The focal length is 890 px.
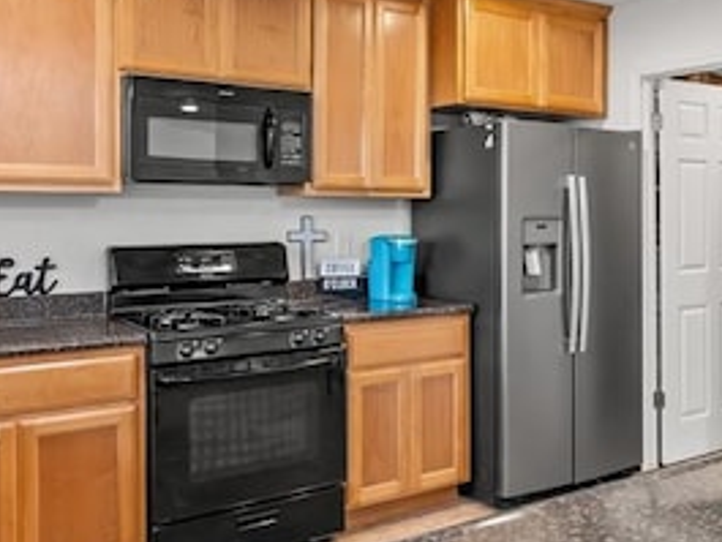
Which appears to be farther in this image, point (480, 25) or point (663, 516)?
point (480, 25)

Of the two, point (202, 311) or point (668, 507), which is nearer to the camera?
point (668, 507)

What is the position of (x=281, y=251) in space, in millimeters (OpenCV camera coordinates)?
(-329, -92, 4094)

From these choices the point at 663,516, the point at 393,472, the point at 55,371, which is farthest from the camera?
the point at 393,472

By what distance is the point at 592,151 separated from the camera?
398cm

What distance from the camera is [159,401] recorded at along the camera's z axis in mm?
3215

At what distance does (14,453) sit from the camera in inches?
120

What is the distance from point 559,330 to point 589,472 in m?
0.70

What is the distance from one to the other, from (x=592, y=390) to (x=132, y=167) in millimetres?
2202

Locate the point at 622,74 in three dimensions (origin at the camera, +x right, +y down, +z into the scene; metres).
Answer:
(1.32, -0.99, 4.26)

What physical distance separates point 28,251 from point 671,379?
296 cm

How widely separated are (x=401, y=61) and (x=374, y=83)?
7.3 inches

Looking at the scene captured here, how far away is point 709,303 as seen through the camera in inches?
175

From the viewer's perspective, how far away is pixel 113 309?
372 centimetres

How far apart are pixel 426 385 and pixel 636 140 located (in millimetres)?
1544

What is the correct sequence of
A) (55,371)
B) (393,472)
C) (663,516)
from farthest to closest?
(393,472), (55,371), (663,516)

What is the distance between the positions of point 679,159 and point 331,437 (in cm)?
222

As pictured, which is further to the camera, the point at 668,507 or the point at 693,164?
the point at 693,164

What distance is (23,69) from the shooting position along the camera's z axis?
3.32 m

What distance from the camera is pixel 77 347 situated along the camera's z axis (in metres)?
3.09

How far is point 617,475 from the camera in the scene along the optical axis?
13.7ft

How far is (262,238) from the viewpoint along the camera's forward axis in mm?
4105

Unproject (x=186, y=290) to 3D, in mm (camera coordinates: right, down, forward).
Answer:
(-693, 71, 3860)
